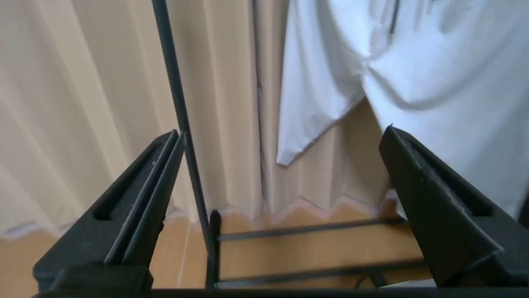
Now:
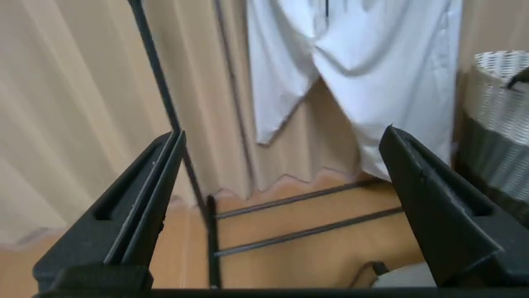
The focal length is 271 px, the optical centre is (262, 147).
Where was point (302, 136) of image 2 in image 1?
[327, 162]
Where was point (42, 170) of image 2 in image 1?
[33, 166]
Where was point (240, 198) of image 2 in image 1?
[248, 218]
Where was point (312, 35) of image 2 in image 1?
[366, 53]
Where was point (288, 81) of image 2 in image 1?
[323, 100]
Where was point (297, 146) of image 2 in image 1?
[321, 170]
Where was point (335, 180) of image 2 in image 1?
[357, 212]
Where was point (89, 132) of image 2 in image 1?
[89, 129]
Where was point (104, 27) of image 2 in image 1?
[117, 14]
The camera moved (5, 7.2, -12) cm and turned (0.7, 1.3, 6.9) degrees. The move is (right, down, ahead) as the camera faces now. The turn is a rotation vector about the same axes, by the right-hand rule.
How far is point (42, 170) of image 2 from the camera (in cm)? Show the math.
Same point in image 1: (33, 166)
Lens distortion: small
Corrected for the turn = (33, 166) rotated by (-0.7, -1.3, -6.9) degrees = (26, 198)
Shift in y = 198 - 170 = 28 px
Pixels from centre = 198 - 147 = 51 px
Depth = (focal length × move down - pixels from centre × move ahead) / shift = (271 × 7.2 - 51 × (-12)) / 28 = (1951.2 - (-612)) / 28 = 2563.2 / 28 = 91.5 cm
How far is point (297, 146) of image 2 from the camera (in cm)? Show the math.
Same point in image 1: (321, 170)
Lens distortion: small
Corrected for the turn = (321, 170) rotated by (-0.7, -1.3, -6.9) degrees = (317, 166)
Shift in x = 317 - 297 = 20 px
Pixels from centre = 317 - 262 = 55 px
Depth = (focal length × move right - pixels from centre × move ahead) / shift = (271 × 5 - 55 × (-12)) / 20 = (1355 - (-660)) / 20 = 2015 / 20 = 100.8 cm
